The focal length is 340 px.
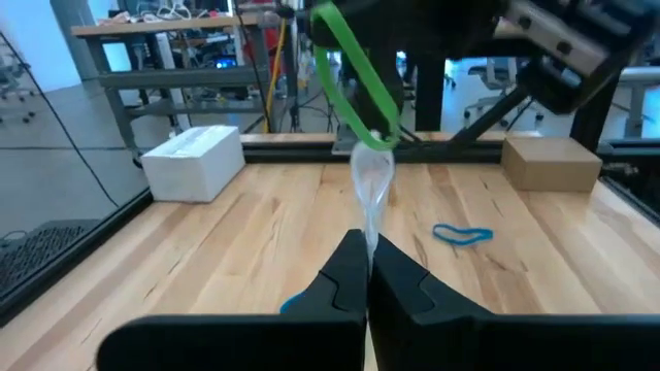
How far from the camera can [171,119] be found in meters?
3.151

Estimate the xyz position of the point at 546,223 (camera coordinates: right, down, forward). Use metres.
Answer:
(0.282, 0.045, 0.439)

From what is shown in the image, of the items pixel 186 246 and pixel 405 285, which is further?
pixel 186 246

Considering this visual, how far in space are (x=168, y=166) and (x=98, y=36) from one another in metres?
2.376

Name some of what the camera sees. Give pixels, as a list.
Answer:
- green rubber band (355, 76)

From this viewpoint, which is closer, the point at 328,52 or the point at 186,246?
the point at 328,52

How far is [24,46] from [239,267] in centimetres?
578.6

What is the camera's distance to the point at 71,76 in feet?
15.377

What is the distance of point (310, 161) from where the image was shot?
0.663m

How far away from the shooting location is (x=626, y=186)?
0.593 meters

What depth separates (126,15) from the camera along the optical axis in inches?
85.80

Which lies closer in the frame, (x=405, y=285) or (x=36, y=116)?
(x=405, y=285)

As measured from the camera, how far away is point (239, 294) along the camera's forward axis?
0.357m

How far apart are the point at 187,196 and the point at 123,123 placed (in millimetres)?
2449

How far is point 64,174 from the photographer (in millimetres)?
2607

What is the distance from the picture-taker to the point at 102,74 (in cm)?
232.5

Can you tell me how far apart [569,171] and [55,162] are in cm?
366.6

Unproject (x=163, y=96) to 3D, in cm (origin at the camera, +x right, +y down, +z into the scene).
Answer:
(-158.0, -86.3, 309.8)
